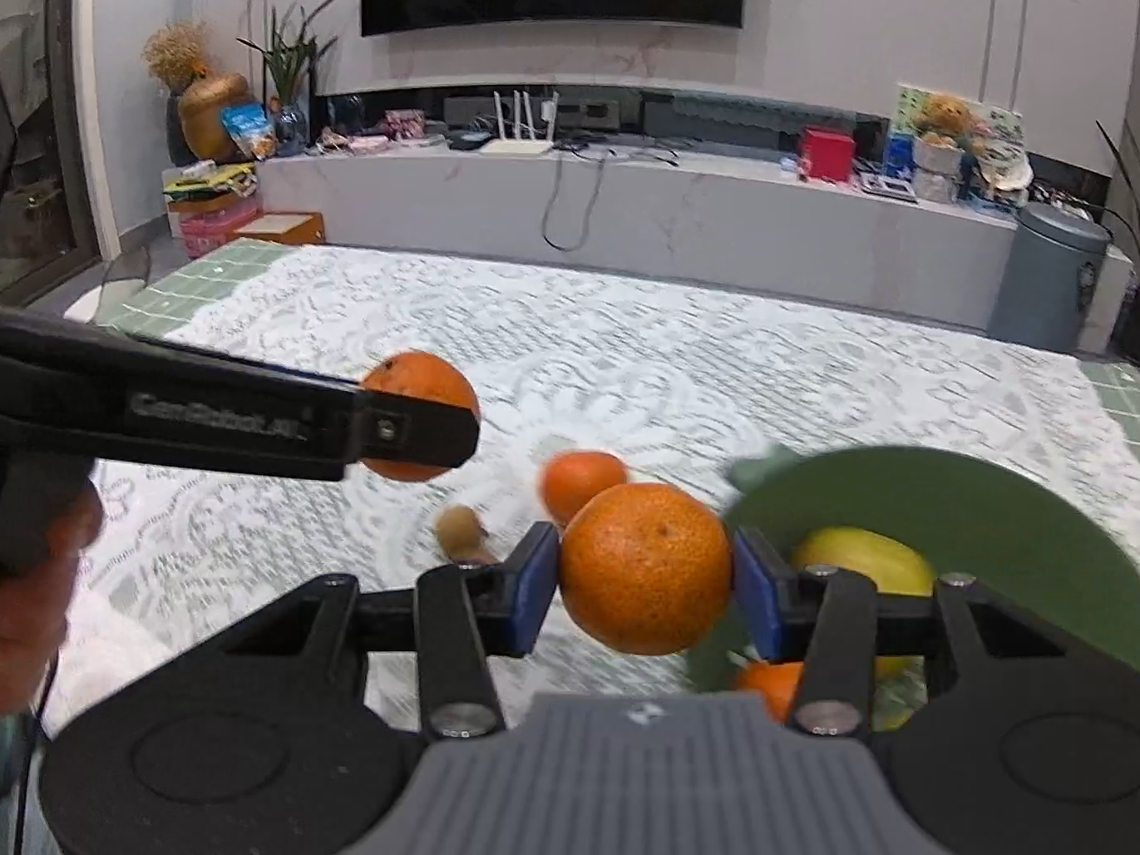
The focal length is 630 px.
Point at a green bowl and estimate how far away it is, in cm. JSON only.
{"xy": [973, 516], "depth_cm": 25.6}
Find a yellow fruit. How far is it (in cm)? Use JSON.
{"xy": [885, 561], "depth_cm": 23.4}
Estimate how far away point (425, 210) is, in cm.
175.2
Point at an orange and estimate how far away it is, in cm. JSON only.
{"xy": [645, 558], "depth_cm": 12.5}
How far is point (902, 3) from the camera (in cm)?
139.0
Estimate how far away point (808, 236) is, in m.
1.553
